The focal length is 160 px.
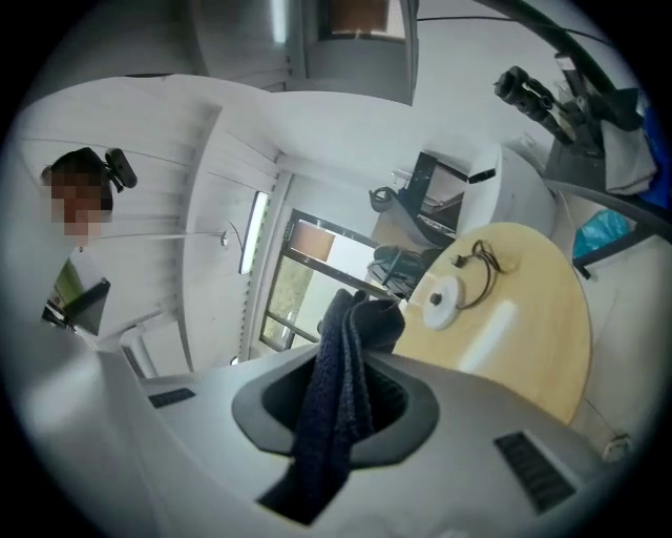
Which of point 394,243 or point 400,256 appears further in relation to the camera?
point 394,243

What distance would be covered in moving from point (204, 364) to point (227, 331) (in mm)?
833

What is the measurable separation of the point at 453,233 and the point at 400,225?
0.424 metres

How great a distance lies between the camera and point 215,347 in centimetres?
253.8

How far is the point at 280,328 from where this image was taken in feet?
11.601

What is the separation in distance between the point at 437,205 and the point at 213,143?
2.615m

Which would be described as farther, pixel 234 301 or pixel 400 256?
pixel 234 301

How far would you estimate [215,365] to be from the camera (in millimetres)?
2619

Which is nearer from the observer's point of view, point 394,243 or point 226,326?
point 394,243

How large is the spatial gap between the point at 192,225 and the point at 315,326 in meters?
2.883

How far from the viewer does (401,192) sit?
1144 mm

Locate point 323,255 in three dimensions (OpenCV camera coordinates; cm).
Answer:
(-26.3, -17.1, 299.9)

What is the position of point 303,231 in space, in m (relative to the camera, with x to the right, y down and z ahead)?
(-0.654, -0.643, 2.991)

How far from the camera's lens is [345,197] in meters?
2.469

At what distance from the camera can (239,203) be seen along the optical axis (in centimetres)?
202.6

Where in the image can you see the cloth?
(337, 399)

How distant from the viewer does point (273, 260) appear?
3.071 m

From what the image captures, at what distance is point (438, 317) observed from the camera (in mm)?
324
